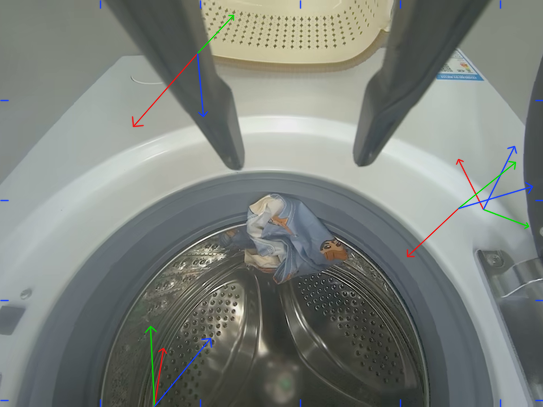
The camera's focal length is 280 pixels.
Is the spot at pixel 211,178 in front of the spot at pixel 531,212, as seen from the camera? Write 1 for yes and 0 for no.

0

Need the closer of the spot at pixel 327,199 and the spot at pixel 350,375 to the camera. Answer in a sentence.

Of the two, the spot at pixel 327,199 and the spot at pixel 350,375, the one nearest the camera is the spot at pixel 327,199.

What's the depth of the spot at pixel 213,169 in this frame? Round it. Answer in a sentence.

The camera sees the spot at pixel 213,169 at a depth of 30 centimeters.

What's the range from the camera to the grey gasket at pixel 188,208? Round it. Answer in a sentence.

Judging by eye, the grey gasket at pixel 188,208 is 27 centimeters from the camera.

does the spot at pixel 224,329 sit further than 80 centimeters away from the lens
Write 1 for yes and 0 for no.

0

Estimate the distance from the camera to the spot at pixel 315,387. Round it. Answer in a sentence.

In this image, the depth of the spot at pixel 315,387 is roughly 41 centimeters.

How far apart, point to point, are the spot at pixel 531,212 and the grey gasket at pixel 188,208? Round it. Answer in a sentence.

distance from the spot at pixel 531,212 to the grey gasket at pixel 188,208 is roughly 28 centimeters

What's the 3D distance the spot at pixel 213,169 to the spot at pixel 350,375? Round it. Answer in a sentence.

The segment joining the spot at pixel 213,169 and the spot at pixel 350,375 has a length of 37 centimeters.

